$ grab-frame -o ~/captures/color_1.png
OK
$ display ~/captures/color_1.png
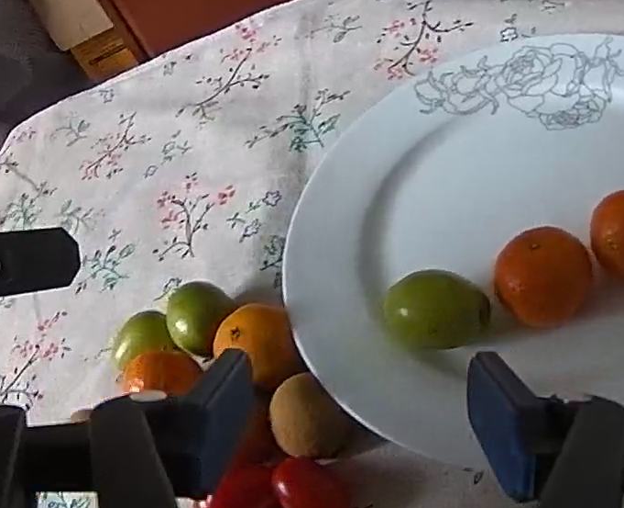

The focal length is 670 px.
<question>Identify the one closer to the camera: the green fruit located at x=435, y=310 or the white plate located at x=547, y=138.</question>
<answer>green fruit</answer>
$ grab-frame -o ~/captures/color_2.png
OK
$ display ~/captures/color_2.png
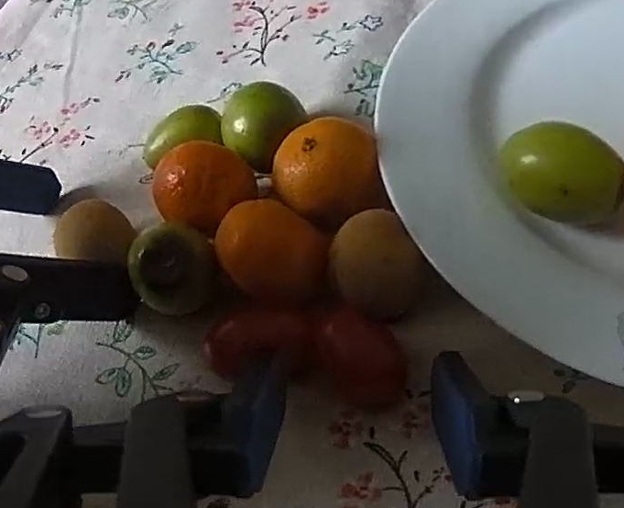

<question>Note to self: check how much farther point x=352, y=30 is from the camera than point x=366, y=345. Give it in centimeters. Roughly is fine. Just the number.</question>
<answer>10</answer>
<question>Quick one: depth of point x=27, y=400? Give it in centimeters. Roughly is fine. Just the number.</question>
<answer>20</answer>
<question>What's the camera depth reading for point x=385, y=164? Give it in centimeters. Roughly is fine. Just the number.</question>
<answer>20</answer>
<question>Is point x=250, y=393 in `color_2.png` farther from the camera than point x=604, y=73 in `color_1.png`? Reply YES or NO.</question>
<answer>NO.</answer>
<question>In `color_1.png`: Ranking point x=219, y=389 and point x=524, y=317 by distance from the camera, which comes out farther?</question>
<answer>point x=524, y=317</answer>
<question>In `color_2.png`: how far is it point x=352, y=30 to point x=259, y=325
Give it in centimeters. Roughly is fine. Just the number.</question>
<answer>14</answer>
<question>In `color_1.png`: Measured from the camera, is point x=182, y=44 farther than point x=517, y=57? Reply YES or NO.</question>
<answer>YES.</answer>
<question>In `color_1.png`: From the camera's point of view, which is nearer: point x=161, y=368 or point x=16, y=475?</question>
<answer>point x=16, y=475</answer>
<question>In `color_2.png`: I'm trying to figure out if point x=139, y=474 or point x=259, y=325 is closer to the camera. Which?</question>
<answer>point x=139, y=474</answer>
